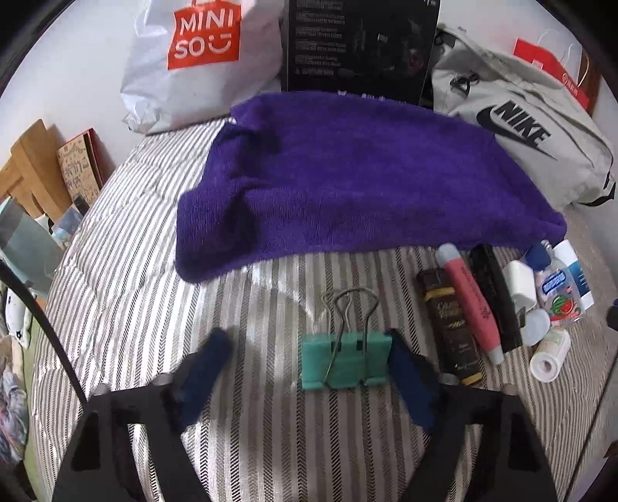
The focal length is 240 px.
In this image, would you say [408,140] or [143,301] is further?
[408,140]

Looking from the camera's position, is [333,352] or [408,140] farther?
[408,140]

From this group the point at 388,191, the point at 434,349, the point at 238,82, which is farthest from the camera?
the point at 238,82

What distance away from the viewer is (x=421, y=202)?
125 millimetres

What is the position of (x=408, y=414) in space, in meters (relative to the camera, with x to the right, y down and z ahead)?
(0.052, 0.075, 0.096)

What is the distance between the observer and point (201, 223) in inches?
4.11

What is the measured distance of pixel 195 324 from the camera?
0.12m

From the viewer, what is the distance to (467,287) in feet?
0.41

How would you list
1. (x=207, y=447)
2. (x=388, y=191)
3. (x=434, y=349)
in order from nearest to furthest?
(x=207, y=447), (x=434, y=349), (x=388, y=191)

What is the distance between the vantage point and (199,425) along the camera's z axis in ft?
0.30

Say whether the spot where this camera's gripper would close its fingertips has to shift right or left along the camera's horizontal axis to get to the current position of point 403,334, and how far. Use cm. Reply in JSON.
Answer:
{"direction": "right", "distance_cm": 5.5}

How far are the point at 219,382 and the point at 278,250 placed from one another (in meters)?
0.08

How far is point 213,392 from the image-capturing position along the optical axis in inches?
3.99

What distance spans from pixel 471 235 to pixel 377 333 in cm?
10.2

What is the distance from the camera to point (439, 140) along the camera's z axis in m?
0.24

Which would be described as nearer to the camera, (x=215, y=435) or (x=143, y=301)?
(x=215, y=435)

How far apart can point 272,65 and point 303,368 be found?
1.136ft

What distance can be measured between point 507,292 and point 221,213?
0.585ft

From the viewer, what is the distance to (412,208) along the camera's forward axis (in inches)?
4.93

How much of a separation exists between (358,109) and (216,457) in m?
0.34

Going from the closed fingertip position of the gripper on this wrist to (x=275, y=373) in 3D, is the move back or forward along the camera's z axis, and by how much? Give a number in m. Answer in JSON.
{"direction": "back", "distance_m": 0.022}

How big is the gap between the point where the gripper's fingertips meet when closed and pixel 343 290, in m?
0.03

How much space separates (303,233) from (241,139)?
93 millimetres

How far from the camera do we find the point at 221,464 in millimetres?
80

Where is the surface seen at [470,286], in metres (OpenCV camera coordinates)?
(0.106, 0.012, 0.125)

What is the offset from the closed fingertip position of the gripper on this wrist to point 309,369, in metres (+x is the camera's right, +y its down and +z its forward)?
(0.002, 0.012, -0.028)

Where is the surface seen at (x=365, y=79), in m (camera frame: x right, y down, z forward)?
(0.087, -0.274, 0.257)
